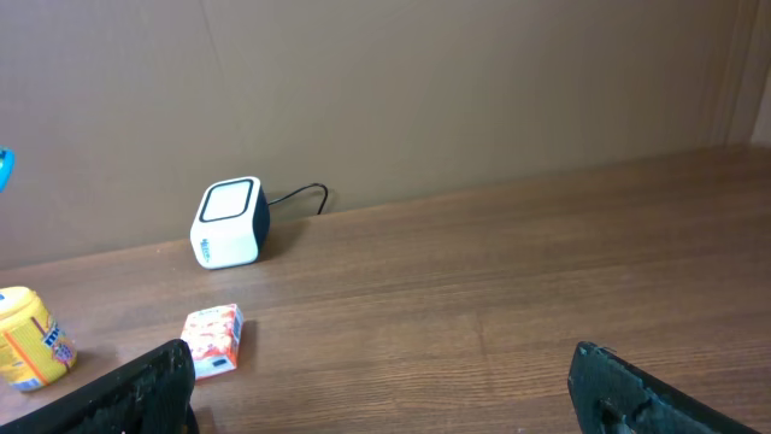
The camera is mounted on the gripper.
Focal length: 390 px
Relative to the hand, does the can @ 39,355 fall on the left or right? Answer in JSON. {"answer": "left"}
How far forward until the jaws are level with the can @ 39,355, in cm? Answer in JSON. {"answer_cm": 21.2}
